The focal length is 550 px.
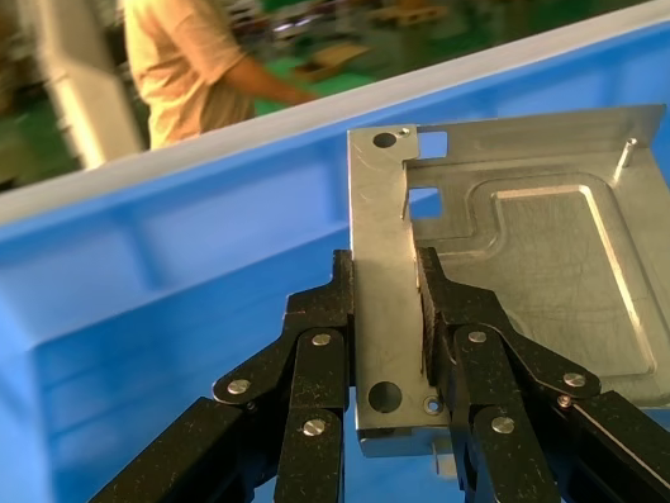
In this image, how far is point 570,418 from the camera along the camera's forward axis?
0.322ft

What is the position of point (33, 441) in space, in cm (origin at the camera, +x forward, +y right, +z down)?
(23.7, -12.9, 8.2)

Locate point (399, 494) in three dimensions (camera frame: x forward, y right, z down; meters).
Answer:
(0.212, 0.025, 0.095)

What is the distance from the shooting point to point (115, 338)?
280mm

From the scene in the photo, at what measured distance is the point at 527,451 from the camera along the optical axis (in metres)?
0.087

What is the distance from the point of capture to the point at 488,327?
0.396 feet

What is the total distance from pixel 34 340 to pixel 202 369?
0.090 meters

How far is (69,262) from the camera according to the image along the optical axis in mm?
266

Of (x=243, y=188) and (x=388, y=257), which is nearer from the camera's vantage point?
(x=388, y=257)

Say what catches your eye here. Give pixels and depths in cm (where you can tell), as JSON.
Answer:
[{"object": "person", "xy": [175, 34]}, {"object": "blue bin", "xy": [124, 275], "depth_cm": 28.2}]

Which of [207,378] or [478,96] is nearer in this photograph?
[207,378]

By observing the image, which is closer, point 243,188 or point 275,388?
point 275,388

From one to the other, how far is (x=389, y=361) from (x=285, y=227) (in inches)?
6.98

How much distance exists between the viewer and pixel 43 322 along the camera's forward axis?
0.907 ft

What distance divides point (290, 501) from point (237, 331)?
0.661ft

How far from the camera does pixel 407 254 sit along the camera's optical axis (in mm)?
164

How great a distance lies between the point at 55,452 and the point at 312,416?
0.622 feet

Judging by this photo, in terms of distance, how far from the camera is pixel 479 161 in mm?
201
